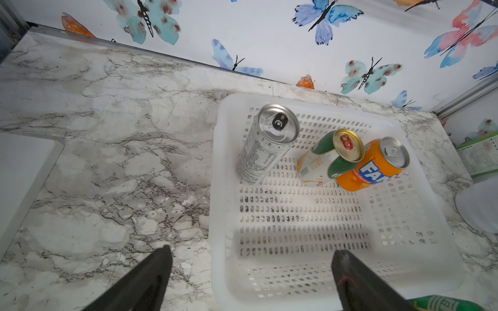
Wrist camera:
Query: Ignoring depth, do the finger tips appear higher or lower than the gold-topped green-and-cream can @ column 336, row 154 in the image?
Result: lower
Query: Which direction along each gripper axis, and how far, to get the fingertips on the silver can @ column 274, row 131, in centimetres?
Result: right 2.6 centimetres; up 2.4 centimetres; forward 12.8 centimetres
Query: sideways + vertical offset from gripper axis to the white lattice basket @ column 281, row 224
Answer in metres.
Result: right 0.051 metres; down 0.143 metres
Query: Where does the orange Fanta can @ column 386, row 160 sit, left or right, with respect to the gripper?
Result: right
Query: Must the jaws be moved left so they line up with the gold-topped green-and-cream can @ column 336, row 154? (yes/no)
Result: no
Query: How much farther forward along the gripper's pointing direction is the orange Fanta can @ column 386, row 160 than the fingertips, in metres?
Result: approximately 0.172 metres
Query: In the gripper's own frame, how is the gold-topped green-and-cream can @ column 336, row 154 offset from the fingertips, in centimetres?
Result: right 12.3 centimetres; down 2.2 centimetres; forward 16.6 centimetres
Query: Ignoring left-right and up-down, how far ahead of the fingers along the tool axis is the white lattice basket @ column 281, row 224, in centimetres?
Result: approximately 15.9 centimetres
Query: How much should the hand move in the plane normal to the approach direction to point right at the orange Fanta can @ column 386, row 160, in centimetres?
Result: right 20.5 centimetres; down 3.3 centimetres
